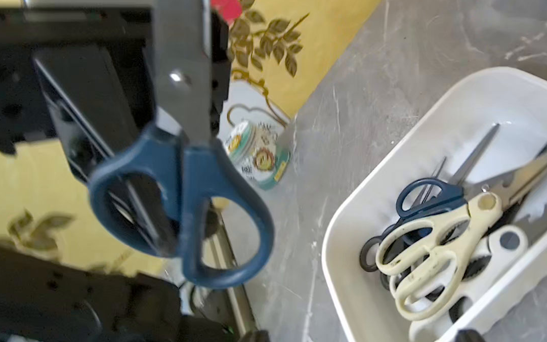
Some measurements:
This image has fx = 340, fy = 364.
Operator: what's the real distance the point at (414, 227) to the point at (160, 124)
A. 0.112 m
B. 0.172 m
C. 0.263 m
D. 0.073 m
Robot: C.
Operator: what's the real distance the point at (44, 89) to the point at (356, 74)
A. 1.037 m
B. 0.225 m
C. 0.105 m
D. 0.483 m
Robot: D.
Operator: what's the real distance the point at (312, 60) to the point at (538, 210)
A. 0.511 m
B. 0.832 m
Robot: A.
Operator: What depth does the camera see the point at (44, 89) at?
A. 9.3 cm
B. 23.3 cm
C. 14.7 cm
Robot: C.
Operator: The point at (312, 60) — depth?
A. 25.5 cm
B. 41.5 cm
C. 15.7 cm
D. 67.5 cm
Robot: D.
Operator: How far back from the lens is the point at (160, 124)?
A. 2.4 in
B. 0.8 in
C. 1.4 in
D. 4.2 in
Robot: D.
